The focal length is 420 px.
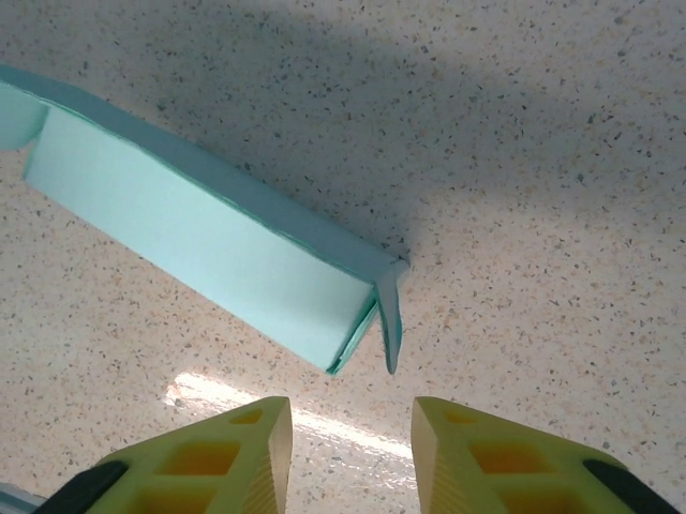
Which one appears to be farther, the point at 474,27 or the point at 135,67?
the point at 135,67

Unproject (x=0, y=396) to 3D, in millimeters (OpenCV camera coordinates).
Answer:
(-243, 96, 293)

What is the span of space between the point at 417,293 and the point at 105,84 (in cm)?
24.4

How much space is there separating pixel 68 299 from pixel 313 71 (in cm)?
22.2

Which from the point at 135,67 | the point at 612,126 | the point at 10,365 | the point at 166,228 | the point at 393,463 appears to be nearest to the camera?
the point at 166,228

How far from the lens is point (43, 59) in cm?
28.4

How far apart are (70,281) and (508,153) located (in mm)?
290

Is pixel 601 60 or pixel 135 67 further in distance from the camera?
pixel 135 67

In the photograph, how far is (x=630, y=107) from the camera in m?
0.218

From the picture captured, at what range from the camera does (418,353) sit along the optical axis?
0.787 feet

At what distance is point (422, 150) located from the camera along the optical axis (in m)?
0.238

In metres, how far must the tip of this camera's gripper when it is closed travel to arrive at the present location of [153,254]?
0.105

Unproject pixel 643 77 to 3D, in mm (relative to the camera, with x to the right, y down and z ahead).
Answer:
(156, -96, 217)

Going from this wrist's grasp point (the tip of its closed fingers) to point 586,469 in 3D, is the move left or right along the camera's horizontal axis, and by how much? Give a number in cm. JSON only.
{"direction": "right", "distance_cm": 3.3}

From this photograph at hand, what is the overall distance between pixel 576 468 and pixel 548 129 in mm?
209

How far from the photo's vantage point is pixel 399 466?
0.243 metres

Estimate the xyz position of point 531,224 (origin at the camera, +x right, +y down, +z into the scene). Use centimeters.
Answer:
(10.2, -2.0, 22.8)

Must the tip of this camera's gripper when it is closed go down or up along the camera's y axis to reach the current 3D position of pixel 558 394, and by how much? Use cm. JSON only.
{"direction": "down", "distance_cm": 3.8}

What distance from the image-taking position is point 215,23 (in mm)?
260

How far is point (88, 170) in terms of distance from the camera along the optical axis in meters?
0.159

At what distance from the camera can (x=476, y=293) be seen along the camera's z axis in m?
0.234

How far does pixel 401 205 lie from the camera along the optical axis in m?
0.241

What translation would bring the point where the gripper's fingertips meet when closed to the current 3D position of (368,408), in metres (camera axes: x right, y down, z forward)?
(0.012, 0.052, 0.153)

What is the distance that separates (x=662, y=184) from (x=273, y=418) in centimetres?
23.6

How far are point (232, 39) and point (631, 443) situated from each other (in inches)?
12.82

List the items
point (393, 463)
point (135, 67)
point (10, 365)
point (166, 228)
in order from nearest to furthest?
1. point (166, 228)
2. point (393, 463)
3. point (135, 67)
4. point (10, 365)

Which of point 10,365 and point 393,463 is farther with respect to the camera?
point 10,365
